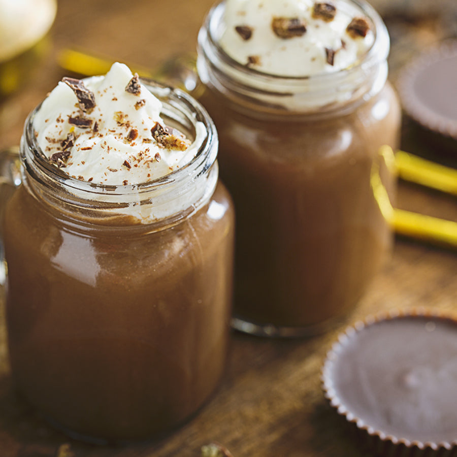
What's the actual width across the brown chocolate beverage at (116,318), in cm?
about 7.3 cm
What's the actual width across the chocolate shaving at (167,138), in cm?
about 0.6 cm
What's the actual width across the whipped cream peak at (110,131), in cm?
about 5.1 cm
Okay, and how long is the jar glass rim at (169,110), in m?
about 0.060 m
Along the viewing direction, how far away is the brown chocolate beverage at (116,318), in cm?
about 34.3 cm
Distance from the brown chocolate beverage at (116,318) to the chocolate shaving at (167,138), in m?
about 0.059 m
